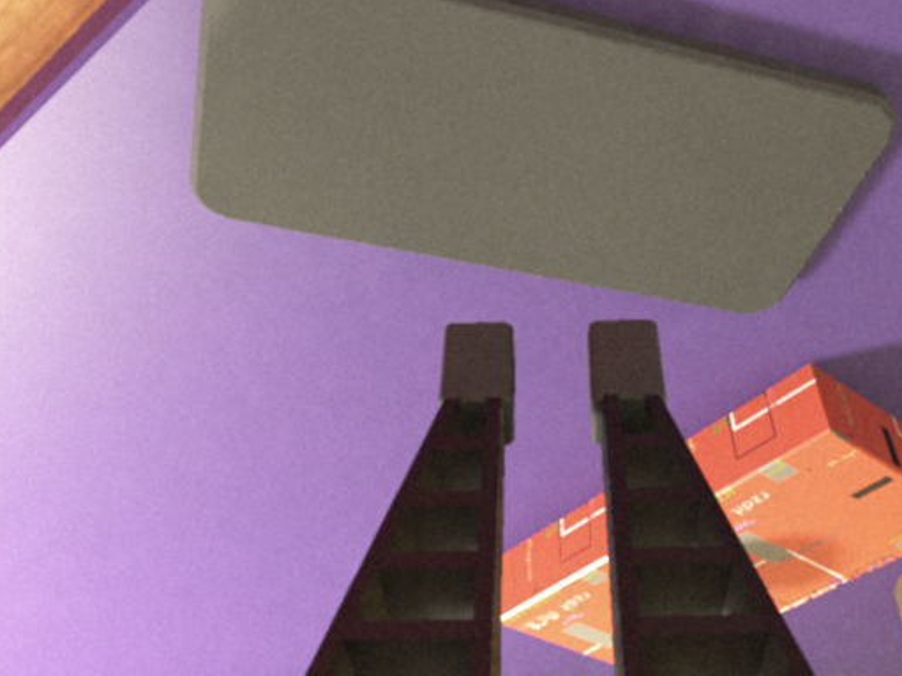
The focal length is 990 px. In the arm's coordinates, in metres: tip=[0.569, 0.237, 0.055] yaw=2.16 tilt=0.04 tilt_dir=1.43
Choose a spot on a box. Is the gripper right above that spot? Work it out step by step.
Box: pixel (784, 496)
Spot straight below the gripper: (533, 28)
Offset right in the image ≈ 0.072 m
Offset up in the image ≈ -0.157 m
Image right, in the arm's axes = (cos(yaw), sin(yaw)) = (cos(2.16), sin(2.16)) = (-0.556, 0.831)
Image up, in the arm's axes = (-sin(yaw), cos(yaw)) = (-0.831, -0.556)
Move = offset right * image right + offset up * image up = 0.072 * (-0.556, 0.831) + (-0.157) * (-0.831, -0.556) = (0.090, 0.147) m
Target = tip + move = (0.569, 0.237) + (0.090, 0.147) = (0.659, 0.384) m
Distance to move = sqrt(0.090^2 + 0.147^2) = 0.172 m
Lined up (within 0.02 m)? 0.172 >= 0.02, so no
